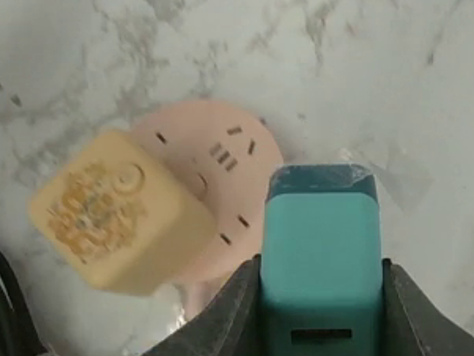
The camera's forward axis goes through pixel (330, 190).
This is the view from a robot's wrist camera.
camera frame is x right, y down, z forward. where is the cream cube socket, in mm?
(-91, 11, 263)

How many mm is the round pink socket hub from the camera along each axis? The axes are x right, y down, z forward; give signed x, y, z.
(-61, -24, 331)

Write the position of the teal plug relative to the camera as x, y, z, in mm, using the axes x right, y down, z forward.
(-2, 16, 128)

